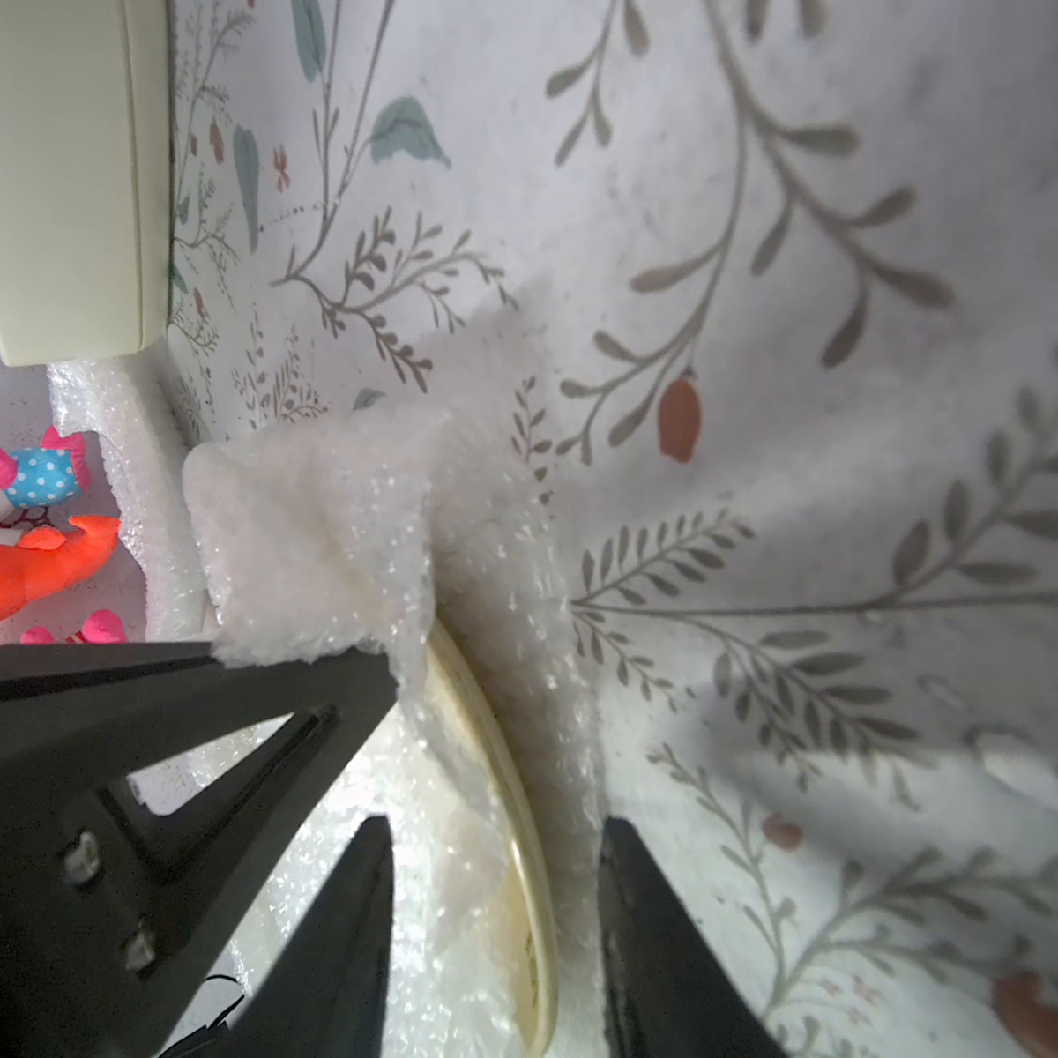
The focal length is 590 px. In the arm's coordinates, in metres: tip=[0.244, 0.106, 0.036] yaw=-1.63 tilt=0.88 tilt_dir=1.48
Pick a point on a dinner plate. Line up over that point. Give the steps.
Dinner plate: at (531, 880)
Where the gripper would land: (628, 752)
Offset right in the picture ≈ -0.011 m
Offset up in the picture ≈ -0.033 m
Picture right, in the arm's axes = (cos(yaw), sin(yaw)) = (cos(-1.63), sin(-1.63)) = (-0.059, -0.998)
Picture up, in the arm's axes = (-sin(yaw), cos(yaw)) = (0.998, -0.059)
Move = offset right × picture right + offset up × picture up = -0.011 × (-0.059, -0.998) + (-0.033) × (0.998, -0.059) = (-0.032, 0.013) m
New position = tip + move = (0.244, 0.106) + (-0.032, 0.013) = (0.212, 0.119) m
Distance to move = √((-0.032)² + 0.013²) = 0.035 m
Lined up to begin with (within 0.02 m)? 0.035 ≥ 0.02, so no
